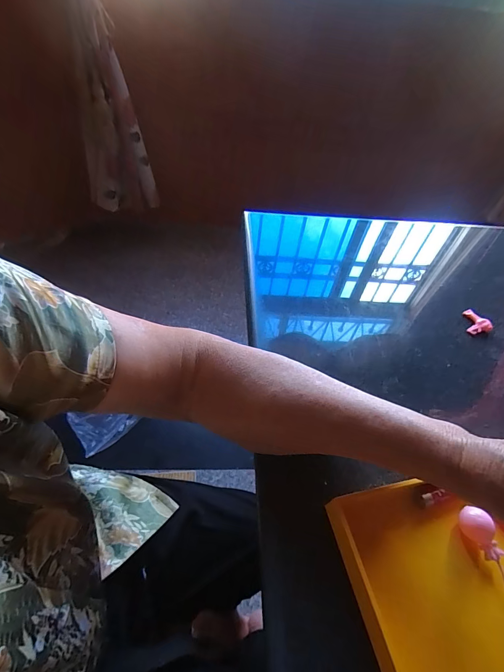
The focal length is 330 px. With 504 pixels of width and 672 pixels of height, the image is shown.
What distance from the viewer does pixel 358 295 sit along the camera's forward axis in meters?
2.601

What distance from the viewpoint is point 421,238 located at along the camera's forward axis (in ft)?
6.367

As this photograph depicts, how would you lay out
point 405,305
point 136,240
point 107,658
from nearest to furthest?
point 107,658 < point 136,240 < point 405,305

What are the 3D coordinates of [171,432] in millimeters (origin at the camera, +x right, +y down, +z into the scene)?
(-266, 327, 1063)

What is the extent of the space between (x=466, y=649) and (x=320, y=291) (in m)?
2.527

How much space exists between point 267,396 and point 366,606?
0.159m

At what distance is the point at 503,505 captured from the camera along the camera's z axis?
0.180 m

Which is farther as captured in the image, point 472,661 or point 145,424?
point 145,424

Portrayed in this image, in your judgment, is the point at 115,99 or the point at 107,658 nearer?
the point at 107,658

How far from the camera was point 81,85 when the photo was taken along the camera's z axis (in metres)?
1.406

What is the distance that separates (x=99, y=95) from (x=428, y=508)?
1674 mm

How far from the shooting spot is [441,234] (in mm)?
2067

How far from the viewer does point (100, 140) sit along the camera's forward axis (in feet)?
4.779

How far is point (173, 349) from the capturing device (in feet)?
0.849

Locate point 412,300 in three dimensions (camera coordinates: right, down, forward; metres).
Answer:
(1.089, -0.211, 2.343)

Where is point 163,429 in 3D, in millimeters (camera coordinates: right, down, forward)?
(-294, 320, 1065)

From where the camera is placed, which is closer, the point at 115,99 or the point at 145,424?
the point at 145,424

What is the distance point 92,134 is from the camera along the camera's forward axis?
4.792ft

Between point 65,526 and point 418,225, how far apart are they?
205.1cm

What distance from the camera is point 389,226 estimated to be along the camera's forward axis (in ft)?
6.631

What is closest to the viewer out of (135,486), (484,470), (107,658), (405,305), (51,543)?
(484,470)

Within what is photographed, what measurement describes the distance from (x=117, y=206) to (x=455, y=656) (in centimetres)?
176.3

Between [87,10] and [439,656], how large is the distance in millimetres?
1893
